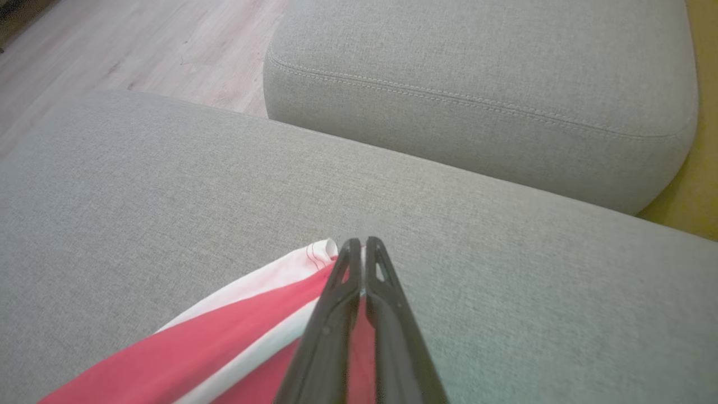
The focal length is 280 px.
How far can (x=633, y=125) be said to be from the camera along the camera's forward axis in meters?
0.272

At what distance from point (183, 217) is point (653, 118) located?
0.466 m

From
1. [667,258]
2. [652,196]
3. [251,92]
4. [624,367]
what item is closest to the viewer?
[624,367]

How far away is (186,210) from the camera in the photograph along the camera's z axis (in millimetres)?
238

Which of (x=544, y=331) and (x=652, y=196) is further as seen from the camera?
(x=652, y=196)

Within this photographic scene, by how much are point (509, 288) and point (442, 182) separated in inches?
3.69

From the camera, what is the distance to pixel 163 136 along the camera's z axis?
0.961 feet

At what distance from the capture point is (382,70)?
0.337 m

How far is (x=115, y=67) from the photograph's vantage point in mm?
1035

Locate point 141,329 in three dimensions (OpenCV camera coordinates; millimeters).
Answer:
(-158, 76, 195)

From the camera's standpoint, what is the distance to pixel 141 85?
3.141 ft

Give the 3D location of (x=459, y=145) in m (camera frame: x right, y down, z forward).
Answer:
(0.123, -0.097, 0.338)

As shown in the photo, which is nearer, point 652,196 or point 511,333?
point 511,333

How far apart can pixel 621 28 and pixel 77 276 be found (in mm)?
602

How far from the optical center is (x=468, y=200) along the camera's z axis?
0.213 m

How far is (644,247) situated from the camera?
0.184 m

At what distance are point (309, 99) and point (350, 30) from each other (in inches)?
4.00

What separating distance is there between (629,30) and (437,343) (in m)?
0.408

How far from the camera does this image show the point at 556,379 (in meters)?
0.151

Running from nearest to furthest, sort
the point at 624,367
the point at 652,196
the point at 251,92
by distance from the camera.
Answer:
the point at 624,367
the point at 652,196
the point at 251,92

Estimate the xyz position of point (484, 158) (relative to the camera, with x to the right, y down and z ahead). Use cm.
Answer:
(15.2, -8.0, 33.3)

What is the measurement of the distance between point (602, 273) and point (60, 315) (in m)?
0.406

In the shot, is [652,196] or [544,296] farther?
[652,196]
